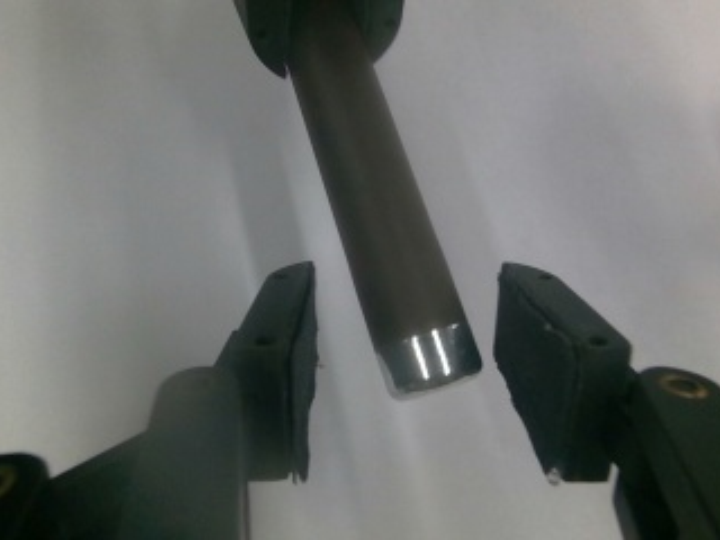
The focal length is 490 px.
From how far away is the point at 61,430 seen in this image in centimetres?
15.2

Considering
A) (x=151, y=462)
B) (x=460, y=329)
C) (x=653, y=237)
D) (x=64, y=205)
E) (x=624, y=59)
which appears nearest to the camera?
(x=151, y=462)

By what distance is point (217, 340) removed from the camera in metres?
0.165

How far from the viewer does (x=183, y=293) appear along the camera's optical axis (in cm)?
16.9

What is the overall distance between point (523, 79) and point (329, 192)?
0.150 metres

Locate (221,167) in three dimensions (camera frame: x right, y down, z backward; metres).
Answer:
(-0.052, -0.039, -0.184)

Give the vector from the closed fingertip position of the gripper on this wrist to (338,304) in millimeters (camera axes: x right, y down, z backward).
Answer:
(-17, 6, -62)

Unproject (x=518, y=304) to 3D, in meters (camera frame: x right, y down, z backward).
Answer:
(0.028, 0.006, -0.088)

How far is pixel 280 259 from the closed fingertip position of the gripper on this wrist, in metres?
0.075

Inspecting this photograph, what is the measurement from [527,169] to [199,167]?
0.130 metres

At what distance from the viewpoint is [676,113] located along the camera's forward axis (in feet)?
0.706

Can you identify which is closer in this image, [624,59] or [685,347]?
[685,347]

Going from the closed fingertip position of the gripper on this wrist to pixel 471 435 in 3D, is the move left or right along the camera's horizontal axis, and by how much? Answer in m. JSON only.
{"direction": "right", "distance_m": 0.028}

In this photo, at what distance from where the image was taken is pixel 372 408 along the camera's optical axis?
0.165 metres

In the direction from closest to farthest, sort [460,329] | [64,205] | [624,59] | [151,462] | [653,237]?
[151,462] < [460,329] < [64,205] < [653,237] < [624,59]

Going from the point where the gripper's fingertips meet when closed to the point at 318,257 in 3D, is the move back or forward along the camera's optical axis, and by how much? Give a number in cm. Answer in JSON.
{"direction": "forward", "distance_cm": 6.6}

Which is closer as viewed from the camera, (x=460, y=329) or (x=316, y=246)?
(x=460, y=329)

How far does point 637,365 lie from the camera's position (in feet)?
0.587

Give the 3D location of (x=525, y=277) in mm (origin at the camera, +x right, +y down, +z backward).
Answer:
(31, 1, -92)

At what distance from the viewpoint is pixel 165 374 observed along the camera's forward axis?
16.0 cm

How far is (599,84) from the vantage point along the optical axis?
0.707 feet

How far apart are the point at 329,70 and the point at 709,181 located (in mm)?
187

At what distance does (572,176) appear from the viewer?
0.656ft

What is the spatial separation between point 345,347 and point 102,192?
104 mm

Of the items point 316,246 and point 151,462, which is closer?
point 151,462

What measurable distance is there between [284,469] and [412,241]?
0.150 ft
